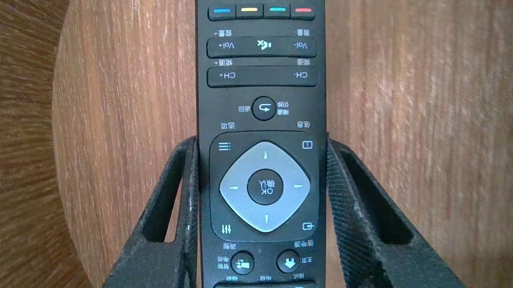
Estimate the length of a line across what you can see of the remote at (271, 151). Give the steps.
Real span ≈ 4.8 cm
Opposite edges: (199, 152), (325, 151)
Span in pixels = sqrt((325 - 199)^2 + (152 - 151)^2) = 126 px
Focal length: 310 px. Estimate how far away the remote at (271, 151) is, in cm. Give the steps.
Depth = focal length * real span / span in pixels = 310 * 4.8 / 126 = 11.8 cm
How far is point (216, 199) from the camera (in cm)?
11.0
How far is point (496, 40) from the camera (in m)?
0.14
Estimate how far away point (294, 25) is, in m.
0.11
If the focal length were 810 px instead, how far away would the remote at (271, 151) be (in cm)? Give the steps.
Depth = focal length * real span / span in pixels = 810 * 4.8 / 126 = 30.9 cm
